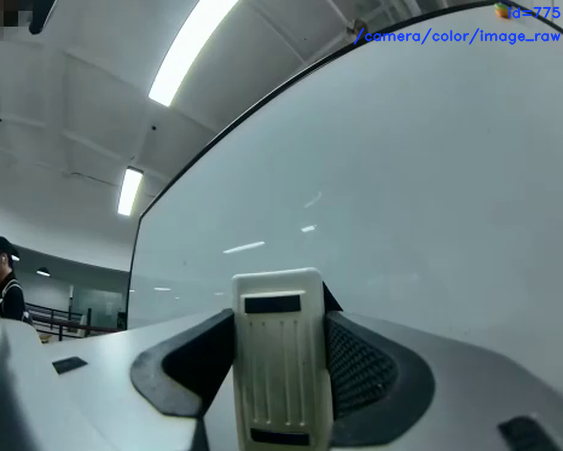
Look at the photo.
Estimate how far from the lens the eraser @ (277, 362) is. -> 8.0 cm
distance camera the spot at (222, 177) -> 31.2 cm
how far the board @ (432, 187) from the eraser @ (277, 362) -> 16.4 cm
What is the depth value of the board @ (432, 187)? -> 12.3 cm
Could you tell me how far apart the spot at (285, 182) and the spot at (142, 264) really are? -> 51.3 cm
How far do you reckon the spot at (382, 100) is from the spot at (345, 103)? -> 4.9 cm
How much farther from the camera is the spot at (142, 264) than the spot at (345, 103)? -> 25.5 cm
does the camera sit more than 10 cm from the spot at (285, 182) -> yes
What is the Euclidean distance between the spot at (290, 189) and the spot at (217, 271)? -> 14.6 cm
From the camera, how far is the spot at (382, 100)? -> 17.2 cm
